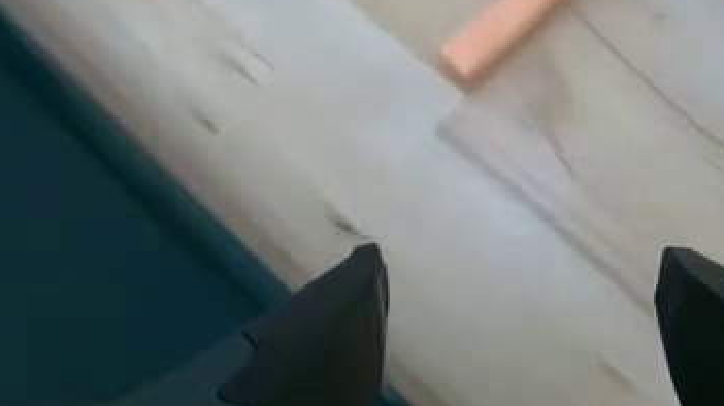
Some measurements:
The estimated depth of point (215, 316) from the camera is 28.3cm.
Point (467, 357) lies at a distance from point (477, 118) of about 9.8cm.
The camera is separated from point (527, 31) by 27.6cm.
The distance from the camera to point (467, 357) is 26.0cm.
Going straight from point (566, 217) to point (481, 165) covers 4.1cm.
Point (648, 277) appears at a camera distance of 24.9cm.
In camera coordinates, point (477, 118) has a depth of 27.7cm.
